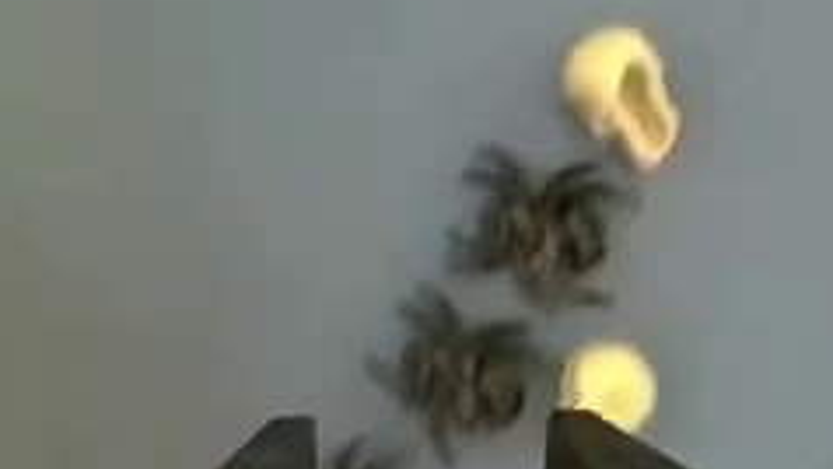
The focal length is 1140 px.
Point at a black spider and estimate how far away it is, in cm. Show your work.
Position in the image: (467, 362)
Edge pixels: (407, 302), (510, 421)
Size in the image = sqrt((510 - 407)^2 + (421 - 302)^2) = 157 px
Physical size ≈ 2.9 cm
Distance = focal length * physical size / size in the image = 1140 * 2.9 / 157 = 21.1 cm
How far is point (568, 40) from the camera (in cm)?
20.9
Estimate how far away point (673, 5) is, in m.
0.208
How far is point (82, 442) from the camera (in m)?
0.211
